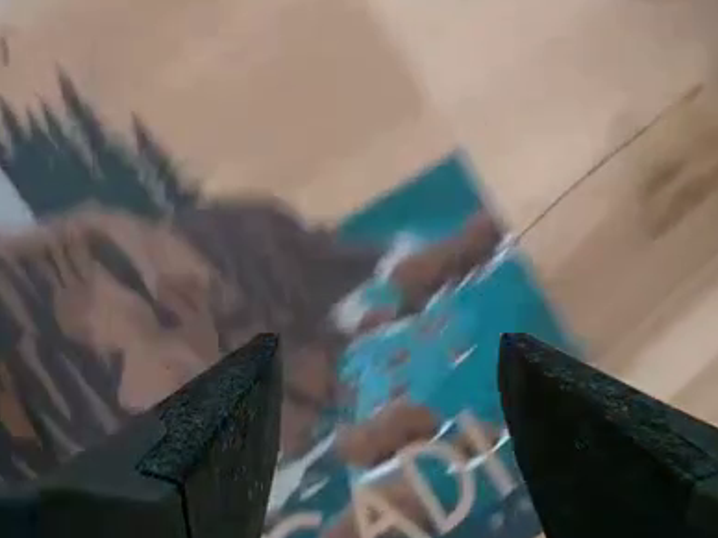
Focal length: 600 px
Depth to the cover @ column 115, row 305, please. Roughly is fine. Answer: approximately 20 centimetres
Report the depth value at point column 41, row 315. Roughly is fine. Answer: approximately 19 centimetres
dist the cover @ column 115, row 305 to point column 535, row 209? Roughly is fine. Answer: approximately 15 centimetres
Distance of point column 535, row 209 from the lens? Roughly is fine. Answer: approximately 21 centimetres
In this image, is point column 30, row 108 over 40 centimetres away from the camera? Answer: no
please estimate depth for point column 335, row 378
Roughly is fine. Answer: approximately 20 centimetres
